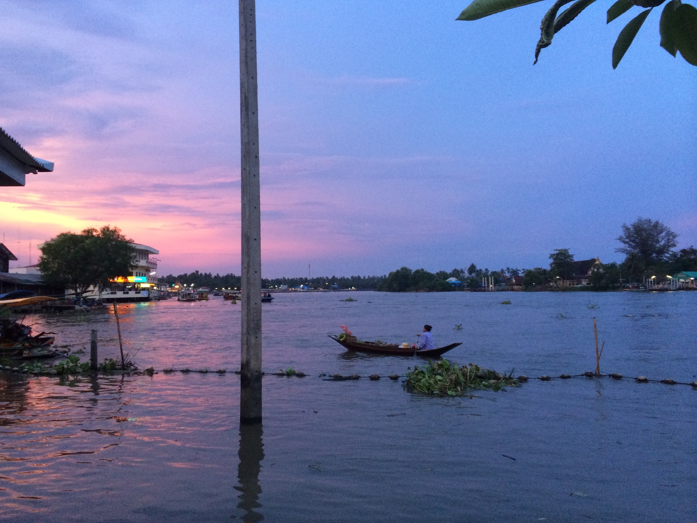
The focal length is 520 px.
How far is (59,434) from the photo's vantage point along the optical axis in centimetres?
785

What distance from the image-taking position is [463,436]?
8133 millimetres

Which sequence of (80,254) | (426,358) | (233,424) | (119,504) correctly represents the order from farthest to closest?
(80,254)
(426,358)
(233,424)
(119,504)

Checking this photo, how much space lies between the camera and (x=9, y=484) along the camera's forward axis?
5.72 m

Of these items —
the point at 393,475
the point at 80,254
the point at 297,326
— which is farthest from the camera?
the point at 80,254

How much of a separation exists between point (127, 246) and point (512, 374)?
62.7 m

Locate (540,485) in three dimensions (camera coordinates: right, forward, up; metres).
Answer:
(2.20, 5.95, -2.57)

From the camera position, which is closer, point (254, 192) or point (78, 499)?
point (78, 499)

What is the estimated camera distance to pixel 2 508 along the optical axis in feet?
16.5

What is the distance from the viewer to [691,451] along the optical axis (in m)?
7.39

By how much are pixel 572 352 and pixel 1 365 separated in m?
21.3

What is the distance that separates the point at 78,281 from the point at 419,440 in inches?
2497

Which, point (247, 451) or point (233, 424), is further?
point (233, 424)

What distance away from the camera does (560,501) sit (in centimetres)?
552

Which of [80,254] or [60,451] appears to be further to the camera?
[80,254]

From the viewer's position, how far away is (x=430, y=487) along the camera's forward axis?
231 inches

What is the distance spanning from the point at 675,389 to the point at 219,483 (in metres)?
11.4

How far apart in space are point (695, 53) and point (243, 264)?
18.9 feet

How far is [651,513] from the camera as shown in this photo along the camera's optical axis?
527cm

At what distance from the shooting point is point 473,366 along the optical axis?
43.1 ft

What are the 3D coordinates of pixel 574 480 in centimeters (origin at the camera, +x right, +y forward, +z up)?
(268, 614, -259)

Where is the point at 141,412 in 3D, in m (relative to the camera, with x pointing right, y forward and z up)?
(-3.80, 9.49, -2.76)

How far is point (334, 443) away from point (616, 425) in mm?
5063
